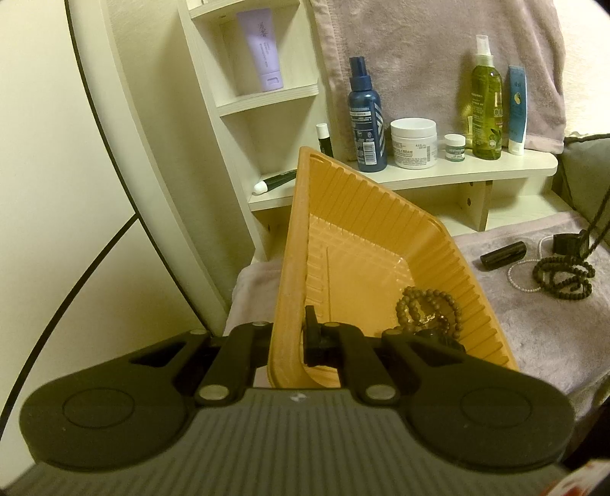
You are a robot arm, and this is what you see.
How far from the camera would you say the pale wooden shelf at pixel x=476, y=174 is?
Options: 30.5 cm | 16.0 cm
30.5 cm
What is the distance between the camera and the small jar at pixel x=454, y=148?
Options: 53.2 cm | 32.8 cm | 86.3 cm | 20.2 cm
32.8 cm
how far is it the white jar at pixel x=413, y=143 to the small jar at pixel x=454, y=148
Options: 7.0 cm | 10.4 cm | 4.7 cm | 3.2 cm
7.0 cm
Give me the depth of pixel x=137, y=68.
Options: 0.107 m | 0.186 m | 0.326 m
0.326 m
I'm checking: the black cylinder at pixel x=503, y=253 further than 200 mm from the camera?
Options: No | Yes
Yes
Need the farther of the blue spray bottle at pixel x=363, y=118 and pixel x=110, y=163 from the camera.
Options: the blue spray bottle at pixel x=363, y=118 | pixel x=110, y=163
pixel x=110, y=163
